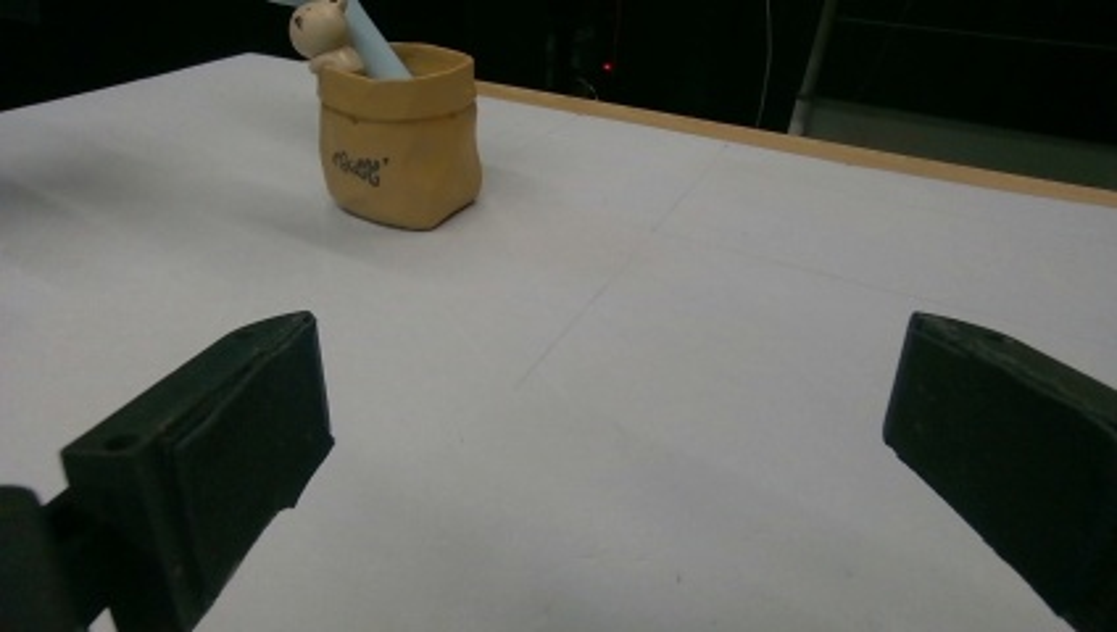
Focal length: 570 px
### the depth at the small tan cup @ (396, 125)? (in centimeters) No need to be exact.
Depth: 26 cm.

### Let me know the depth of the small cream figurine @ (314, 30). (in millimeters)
Maybe 257 mm.

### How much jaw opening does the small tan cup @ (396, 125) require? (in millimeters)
I'd estimate 78 mm.

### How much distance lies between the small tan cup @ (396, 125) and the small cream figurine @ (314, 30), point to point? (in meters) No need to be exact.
Around 0.05 m, point to point.

